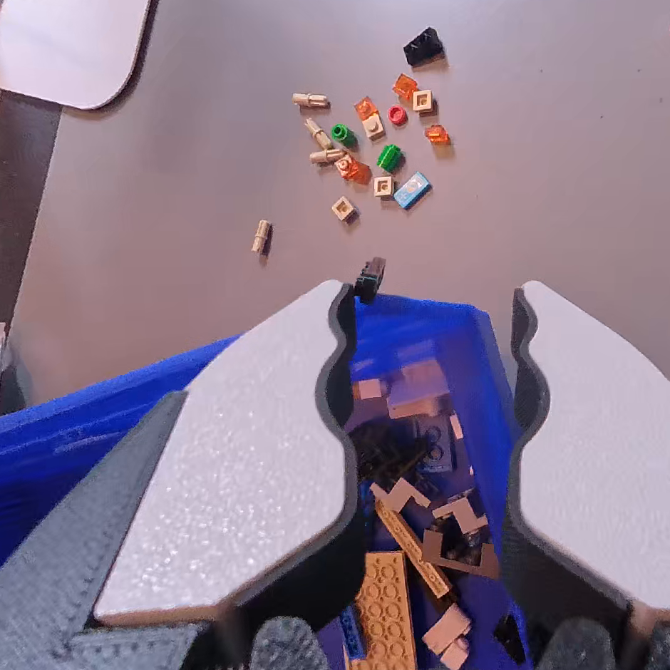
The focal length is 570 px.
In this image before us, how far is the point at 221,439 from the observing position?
0.289 feet

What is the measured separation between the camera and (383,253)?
0.844ft

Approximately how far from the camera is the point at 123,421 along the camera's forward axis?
0.23m

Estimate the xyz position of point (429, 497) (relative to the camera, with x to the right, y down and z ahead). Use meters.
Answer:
(0.042, 0.070, 0.244)

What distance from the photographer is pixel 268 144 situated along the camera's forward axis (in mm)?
285

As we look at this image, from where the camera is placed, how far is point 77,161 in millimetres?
339

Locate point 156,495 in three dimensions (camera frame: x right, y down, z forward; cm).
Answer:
(-2.2, 2.1, 8.1)

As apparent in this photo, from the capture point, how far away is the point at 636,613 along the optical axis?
5.8cm

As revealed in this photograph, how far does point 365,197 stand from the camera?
0.26m

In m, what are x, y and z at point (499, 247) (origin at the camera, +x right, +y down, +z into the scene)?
(0.070, -0.037, 0.233)

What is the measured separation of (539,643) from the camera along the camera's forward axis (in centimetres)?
19.6

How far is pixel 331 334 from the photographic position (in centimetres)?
10.8
